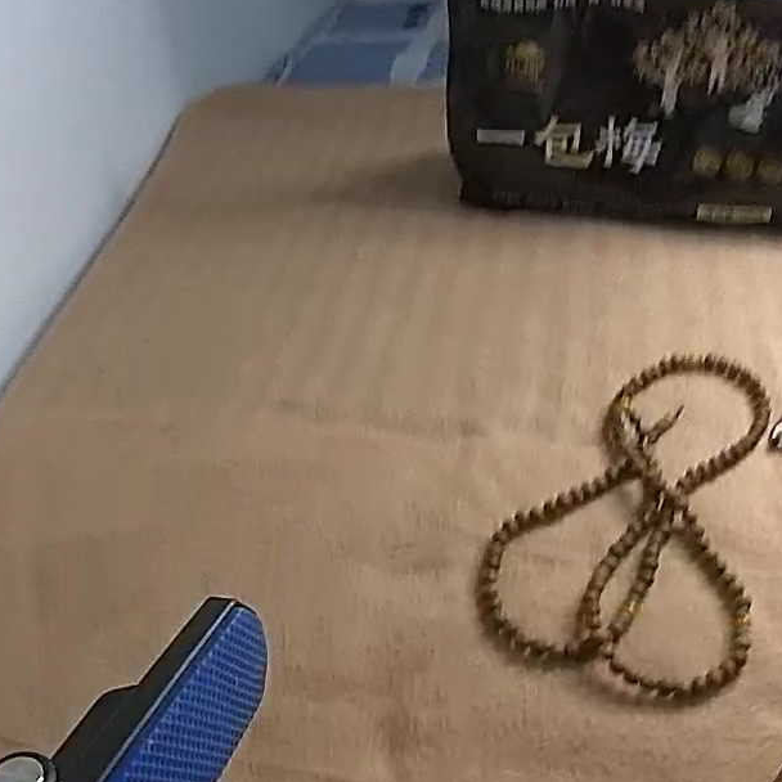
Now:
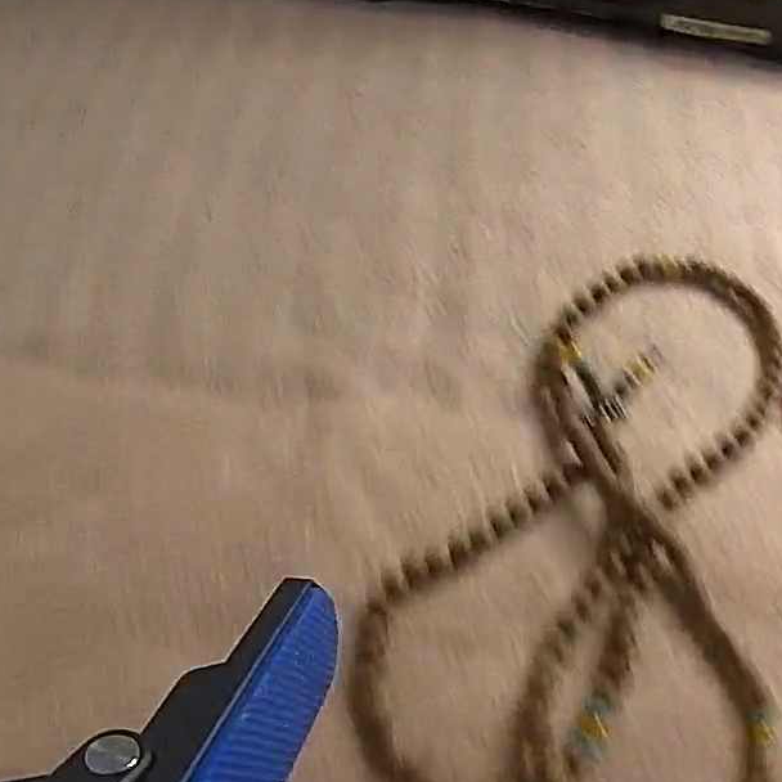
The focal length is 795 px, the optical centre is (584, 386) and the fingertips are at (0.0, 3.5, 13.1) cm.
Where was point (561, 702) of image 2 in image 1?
[609, 596]
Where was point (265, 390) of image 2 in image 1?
[436, 432]
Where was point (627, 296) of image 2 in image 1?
[664, 378]
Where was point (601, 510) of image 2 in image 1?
[641, 493]
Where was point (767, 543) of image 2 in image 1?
[751, 513]
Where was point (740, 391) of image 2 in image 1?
[738, 429]
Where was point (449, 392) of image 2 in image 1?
[549, 431]
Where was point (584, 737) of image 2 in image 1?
[623, 617]
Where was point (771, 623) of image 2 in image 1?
[751, 558]
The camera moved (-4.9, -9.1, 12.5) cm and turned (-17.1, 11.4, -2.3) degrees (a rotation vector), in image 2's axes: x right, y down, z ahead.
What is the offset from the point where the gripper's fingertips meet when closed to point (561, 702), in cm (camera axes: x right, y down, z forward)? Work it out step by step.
Match in image 1: (609, 596)
Lens distortion: large, but it mostly cancels out here
Corrected for the turn = (609, 596) rotated by (17.1, -11.4, 2.3) degrees = (447, 352)
Shift in y = 352 − 702 = -350 px
Pixels from centre = 352 − 386 = -34 px
Depth = (focal length × move down − pixels from centre × move ahead) / shift = (795 × (-9.1) − (-34) × 12.5) / (-350) = (-7234.5 − (-425)) / (-350) = -6809.5 / (-350) = 19.5 cm
Right of the camera ≈ -0.6 cm
Down from the camera ≈ 8.2 cm
Offset = (right, down, depth) − fingertips = (-0.6, 8.2, 19.5) − (0.0, 3.5, 13.1) = (-0.6, 4.7, 6.4) cm
If I closed now, would that point be between the fingertips? no
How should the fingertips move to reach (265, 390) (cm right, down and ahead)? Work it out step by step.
Match in image 1: (436, 432)
Lens distortion: large, but it mostly cancels out here
Corrected for the turn = (436, 432) rotated by (17.1, -11.4, 2.3) degrees = (258, 175)
Shift in y = 175 − 390 = -215 px
Pixels from centre = 175 − 386 = -211 px
Depth = (focal length × move down − pixels from centre × move ahead) / shift = (795 × (-9.1) − (-211) × 12.5) / (-215) = (-7234.5 − (-2637.5)) / (-215) = -4597 / (-215) = 21.4 cm
Right of the camera ≈ -9.1 cm
Down from the camera ≈ 0.1 cm
Offset = (right, down, depth) − fingertips = (-9.1, 0.1, 21.4) − (0.0, 3.5, 13.1) = (-9.1, -3.4, 8.3) cm
If I closed now, would that point be between the fingertips? no
